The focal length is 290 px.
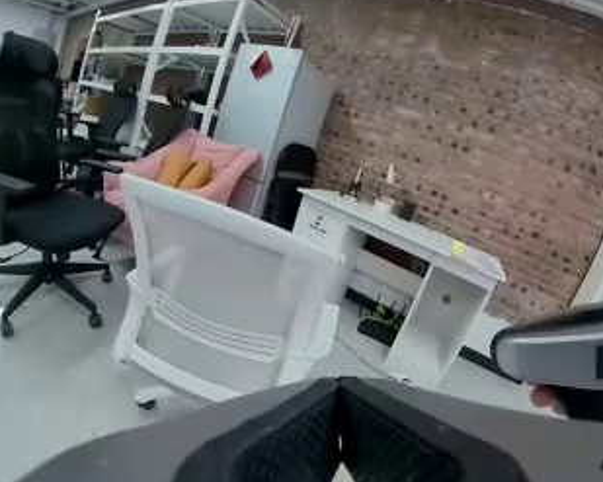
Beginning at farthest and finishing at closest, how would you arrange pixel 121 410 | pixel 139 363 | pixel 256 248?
pixel 121 410 → pixel 139 363 → pixel 256 248

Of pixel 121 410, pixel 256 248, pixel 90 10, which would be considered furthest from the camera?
pixel 90 10

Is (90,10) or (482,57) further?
(90,10)

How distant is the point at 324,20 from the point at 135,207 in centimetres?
236.3

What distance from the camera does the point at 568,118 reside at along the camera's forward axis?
1293mm

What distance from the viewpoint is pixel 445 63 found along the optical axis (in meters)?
1.647

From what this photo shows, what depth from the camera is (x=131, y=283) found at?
71.0cm

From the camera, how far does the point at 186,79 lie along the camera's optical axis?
2.862m

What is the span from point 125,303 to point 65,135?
2.236 meters

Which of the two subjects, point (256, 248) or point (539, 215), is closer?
point (256, 248)

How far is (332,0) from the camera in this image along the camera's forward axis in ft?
6.556

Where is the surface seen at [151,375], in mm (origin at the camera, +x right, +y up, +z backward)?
(-382, -341, -682)

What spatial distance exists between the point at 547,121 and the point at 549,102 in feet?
0.429

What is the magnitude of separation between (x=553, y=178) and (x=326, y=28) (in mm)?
2029

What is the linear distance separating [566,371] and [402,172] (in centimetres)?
196.2

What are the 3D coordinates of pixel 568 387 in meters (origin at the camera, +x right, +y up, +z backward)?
(0.157, -0.091, -0.126)

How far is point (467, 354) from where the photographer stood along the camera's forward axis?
1784mm

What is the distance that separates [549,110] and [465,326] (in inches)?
56.32

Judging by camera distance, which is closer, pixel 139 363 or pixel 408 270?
pixel 139 363

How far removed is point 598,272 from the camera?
1.191 m

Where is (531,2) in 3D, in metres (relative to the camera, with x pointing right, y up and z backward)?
(1.506, 1.592, -1.263)

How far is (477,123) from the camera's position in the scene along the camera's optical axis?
1609 mm

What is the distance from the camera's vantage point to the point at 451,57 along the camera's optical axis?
1.620m
